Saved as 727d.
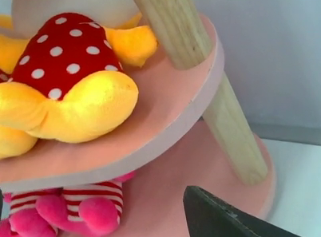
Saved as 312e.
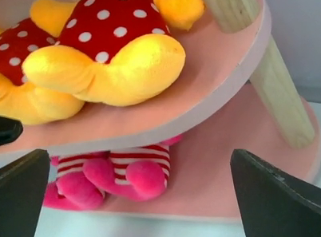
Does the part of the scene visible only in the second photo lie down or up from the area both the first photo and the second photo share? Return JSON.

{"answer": "down"}

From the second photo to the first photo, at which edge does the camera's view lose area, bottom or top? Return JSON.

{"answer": "bottom"}

